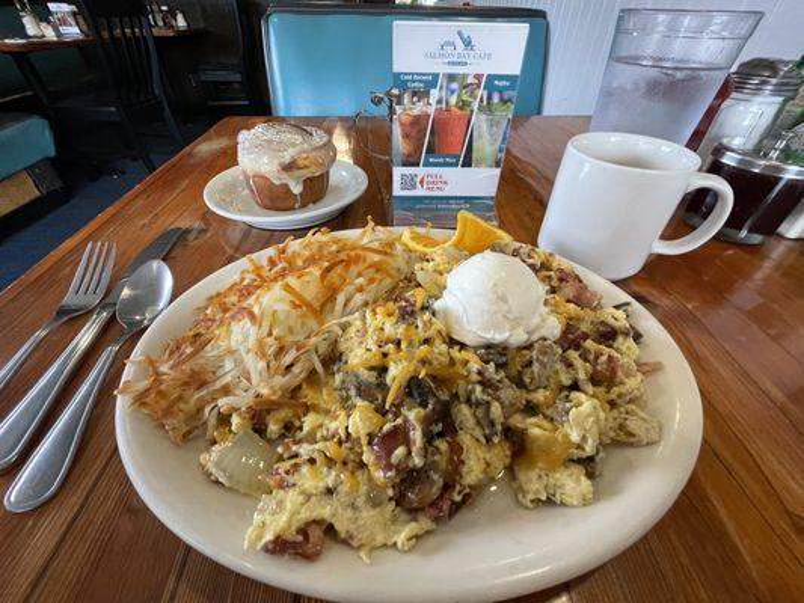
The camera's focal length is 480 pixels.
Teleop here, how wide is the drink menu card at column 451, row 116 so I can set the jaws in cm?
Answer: 9.1 cm or so.
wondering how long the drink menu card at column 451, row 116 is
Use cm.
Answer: around 16.3 cm
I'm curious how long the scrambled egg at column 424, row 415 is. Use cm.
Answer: Best guess, 22.6 cm.
